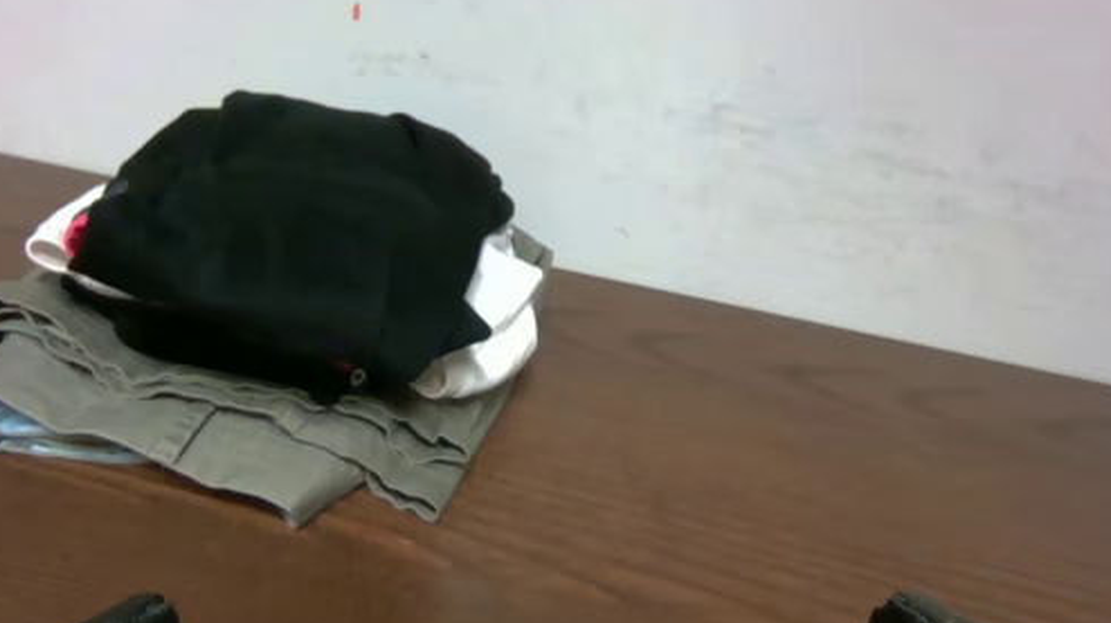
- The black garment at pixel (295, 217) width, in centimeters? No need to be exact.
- 18 centimeters
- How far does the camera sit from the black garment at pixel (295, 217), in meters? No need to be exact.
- 0.35 meters
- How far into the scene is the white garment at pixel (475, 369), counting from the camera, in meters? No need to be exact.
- 0.38 meters
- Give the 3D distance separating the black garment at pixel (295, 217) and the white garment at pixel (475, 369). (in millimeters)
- 115 millimeters
